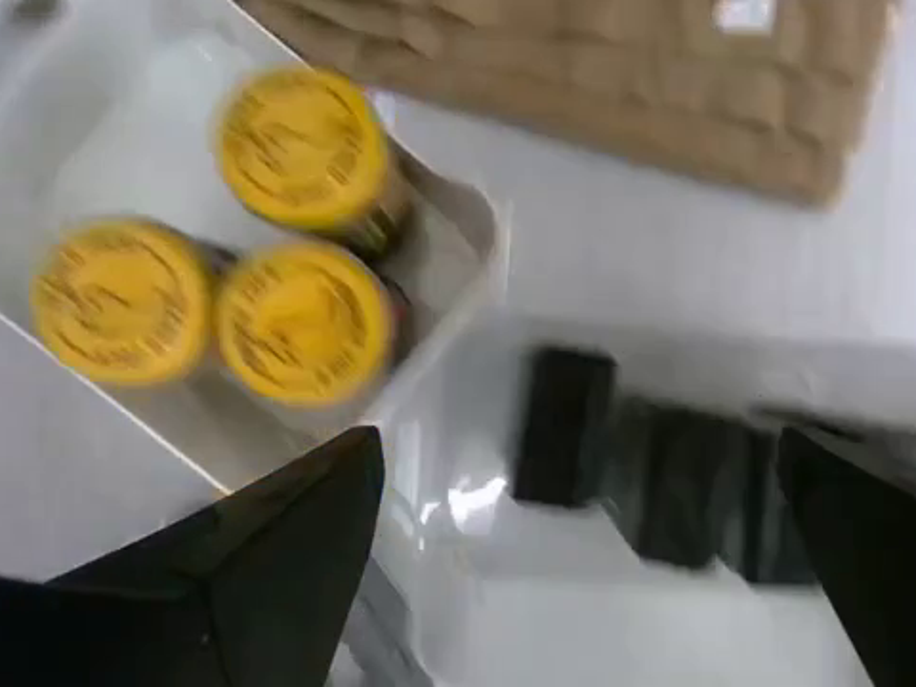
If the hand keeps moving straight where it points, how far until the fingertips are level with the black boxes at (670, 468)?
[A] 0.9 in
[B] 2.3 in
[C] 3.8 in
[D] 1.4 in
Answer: C
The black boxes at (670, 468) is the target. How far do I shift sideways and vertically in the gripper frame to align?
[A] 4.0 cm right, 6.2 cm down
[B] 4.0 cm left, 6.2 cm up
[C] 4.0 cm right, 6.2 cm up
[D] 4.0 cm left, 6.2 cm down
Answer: A
